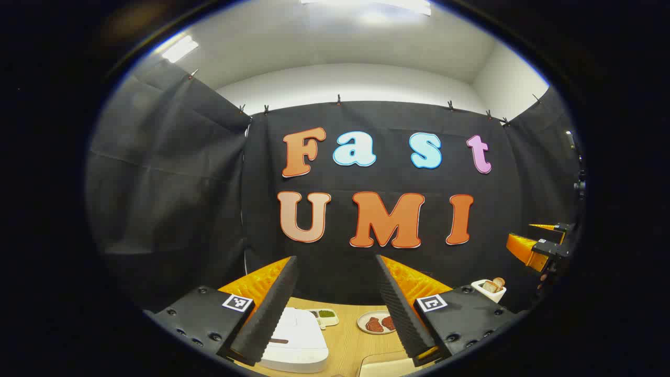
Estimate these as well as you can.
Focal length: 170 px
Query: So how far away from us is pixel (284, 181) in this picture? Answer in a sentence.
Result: The range from the camera to pixel (284, 181) is 97.1 cm.
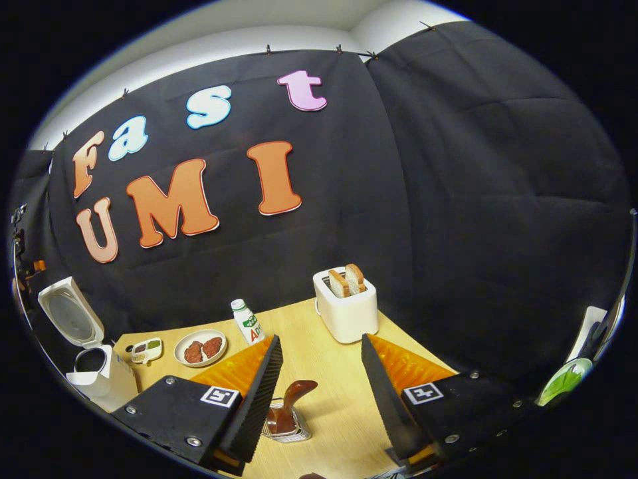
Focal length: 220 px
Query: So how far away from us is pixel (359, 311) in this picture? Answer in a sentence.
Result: The range from the camera to pixel (359, 311) is 46.7 cm.
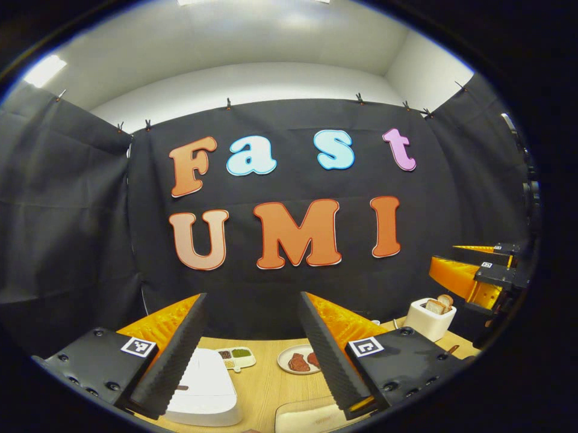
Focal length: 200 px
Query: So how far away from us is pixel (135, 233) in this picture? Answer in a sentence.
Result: The range from the camera to pixel (135, 233) is 83.0 cm.
